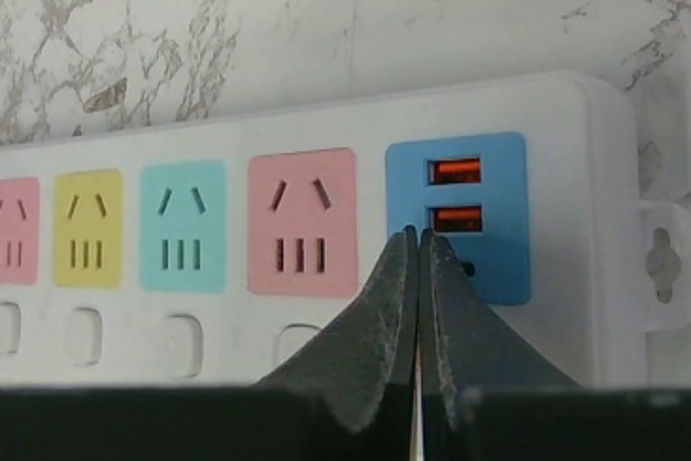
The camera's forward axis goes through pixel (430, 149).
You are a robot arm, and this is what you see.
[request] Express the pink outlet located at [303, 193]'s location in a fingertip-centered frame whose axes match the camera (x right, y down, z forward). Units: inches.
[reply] (-1.1, -0.4, 0.9)
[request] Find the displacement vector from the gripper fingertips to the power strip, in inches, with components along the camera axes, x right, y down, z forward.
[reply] (-2.6, 0.3, 1.8)
